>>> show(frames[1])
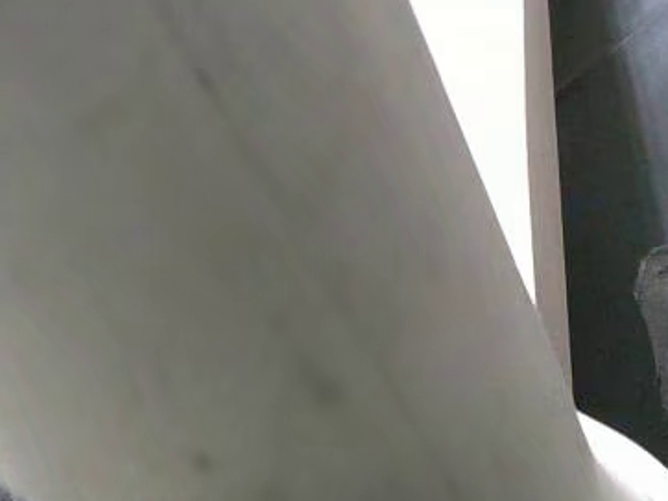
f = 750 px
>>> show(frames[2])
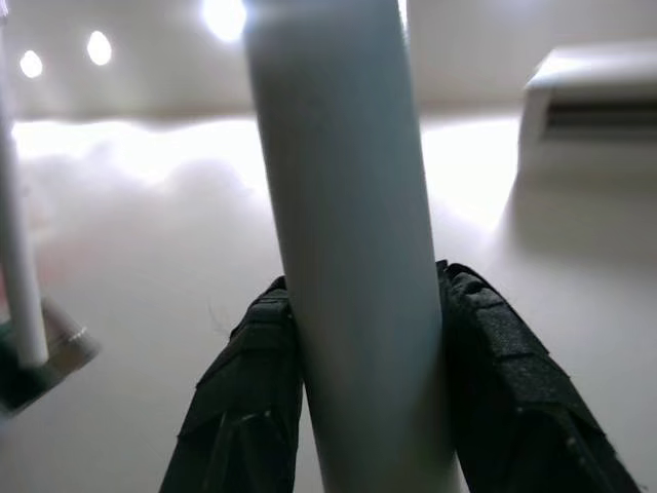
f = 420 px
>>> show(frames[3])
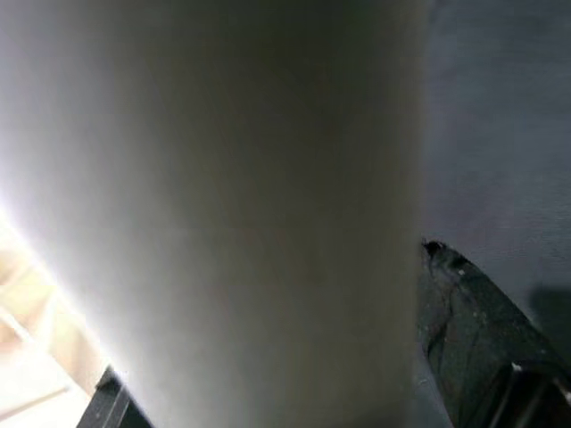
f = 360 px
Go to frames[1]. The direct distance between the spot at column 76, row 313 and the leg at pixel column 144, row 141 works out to 0.014 meters.
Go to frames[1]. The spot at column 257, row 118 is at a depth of 0.055 meters.
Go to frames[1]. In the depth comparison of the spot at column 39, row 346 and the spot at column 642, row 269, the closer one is the spot at column 39, row 346.
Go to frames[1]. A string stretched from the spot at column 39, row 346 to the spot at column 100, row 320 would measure 0.008 meters.
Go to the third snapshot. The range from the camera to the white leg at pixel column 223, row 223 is 0.069 meters.
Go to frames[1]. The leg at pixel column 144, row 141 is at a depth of 0.051 meters.
